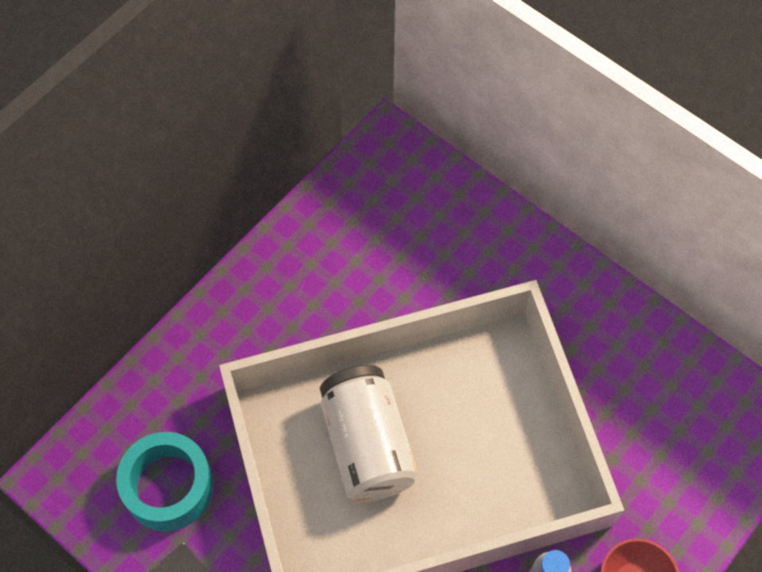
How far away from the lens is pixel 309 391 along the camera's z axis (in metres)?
1.52

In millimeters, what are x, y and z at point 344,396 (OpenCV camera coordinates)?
(-43, 130, 1429)

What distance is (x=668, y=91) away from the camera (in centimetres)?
277.0

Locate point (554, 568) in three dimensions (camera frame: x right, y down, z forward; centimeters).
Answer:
(18.7, 30.4, 131.6)

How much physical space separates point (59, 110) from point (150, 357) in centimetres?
38.2

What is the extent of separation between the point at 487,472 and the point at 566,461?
0.10 metres

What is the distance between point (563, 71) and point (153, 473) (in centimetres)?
68.4

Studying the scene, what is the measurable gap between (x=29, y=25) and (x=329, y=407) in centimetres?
176.5

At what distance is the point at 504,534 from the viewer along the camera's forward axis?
1444 mm

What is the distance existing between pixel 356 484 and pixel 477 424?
0.623 ft

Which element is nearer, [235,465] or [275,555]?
[275,555]

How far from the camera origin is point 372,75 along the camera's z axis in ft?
9.15

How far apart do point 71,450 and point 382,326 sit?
1.344 feet

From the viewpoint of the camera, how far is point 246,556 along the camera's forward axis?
1.44 meters

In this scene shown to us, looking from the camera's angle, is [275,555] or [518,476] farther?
[518,476]

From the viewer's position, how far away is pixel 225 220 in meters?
1.78

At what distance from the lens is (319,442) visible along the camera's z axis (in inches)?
58.74

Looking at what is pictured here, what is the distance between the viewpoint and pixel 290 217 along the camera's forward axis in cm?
162.7

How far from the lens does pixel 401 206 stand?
1.63 m

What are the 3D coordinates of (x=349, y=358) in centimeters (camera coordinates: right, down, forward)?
(-3.9, 9.1, 153.0)
